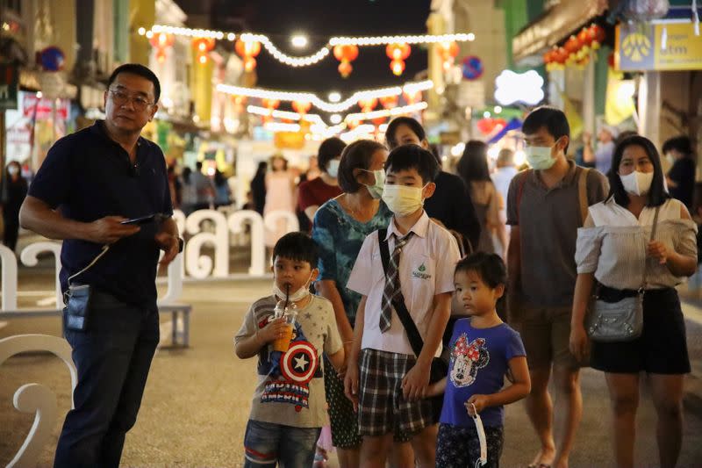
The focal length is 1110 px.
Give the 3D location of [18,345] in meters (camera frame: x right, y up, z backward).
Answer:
(-1.83, -0.61, -6.10)

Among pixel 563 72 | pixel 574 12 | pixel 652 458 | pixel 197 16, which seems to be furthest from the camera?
pixel 197 16

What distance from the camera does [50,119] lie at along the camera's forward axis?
29422mm

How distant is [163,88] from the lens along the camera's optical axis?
50906 millimetres

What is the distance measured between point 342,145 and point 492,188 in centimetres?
212

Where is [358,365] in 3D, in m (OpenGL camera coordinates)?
(0.04, -0.62, -5.20)

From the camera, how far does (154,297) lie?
518cm

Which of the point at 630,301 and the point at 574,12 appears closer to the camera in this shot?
the point at 630,301

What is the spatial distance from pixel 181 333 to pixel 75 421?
7038 millimetres

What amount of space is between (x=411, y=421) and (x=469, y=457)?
0.38 metres

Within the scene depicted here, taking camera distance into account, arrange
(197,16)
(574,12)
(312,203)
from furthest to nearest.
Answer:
(197,16), (574,12), (312,203)

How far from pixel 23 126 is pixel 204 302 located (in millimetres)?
14982

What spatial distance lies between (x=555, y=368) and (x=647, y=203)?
3.83 feet

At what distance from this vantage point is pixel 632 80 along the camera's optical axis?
2086 centimetres

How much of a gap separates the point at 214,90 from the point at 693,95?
52.3 metres

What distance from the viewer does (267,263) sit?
2055 cm

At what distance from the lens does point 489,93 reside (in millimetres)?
42562

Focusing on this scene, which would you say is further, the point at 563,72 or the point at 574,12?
the point at 563,72

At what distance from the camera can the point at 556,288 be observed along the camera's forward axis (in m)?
6.31

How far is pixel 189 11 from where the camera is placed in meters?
67.9

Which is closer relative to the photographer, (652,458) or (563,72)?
(652,458)

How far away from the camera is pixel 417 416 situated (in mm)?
5051

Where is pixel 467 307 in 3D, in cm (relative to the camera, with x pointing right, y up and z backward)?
(51, -33, -489)
